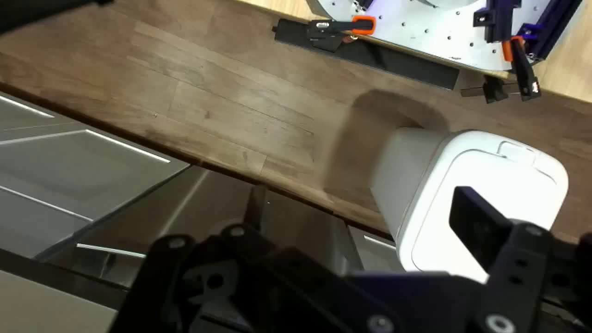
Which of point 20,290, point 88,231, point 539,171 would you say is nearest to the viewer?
point 20,290

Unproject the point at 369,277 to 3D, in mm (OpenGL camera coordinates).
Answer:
(20, -31, -97)

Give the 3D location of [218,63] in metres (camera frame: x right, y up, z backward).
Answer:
(-0.314, 0.410, -1.329)

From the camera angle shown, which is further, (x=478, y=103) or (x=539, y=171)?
(x=478, y=103)

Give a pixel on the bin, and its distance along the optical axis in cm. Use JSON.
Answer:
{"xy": [514, 191], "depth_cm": 76.3}

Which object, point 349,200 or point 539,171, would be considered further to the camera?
point 349,200

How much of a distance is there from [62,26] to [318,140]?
42.89 inches

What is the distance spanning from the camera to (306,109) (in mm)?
1355

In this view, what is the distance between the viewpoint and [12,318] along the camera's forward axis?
18.30 inches

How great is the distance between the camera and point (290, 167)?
55.37 inches

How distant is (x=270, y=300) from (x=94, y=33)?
1.56 metres

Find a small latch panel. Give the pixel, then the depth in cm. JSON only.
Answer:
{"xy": [518, 151], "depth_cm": 75.4}

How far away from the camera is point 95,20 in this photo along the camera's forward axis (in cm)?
130.8

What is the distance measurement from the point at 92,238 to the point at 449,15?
76.7 centimetres

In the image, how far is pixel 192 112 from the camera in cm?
137.1

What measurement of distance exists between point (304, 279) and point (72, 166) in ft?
3.50

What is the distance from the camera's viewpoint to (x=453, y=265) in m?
0.80

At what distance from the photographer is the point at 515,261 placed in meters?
0.09

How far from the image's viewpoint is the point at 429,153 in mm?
869
